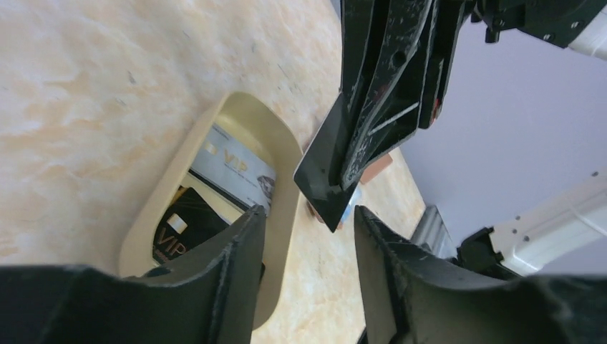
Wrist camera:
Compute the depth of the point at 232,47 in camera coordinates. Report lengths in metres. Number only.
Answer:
0.352
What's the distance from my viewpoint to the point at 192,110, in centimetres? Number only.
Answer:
27.0
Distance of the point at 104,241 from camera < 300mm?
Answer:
Yes
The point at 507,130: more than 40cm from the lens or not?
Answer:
Yes
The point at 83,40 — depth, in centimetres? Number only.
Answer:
21.4
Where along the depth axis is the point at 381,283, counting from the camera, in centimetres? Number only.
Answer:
8.9
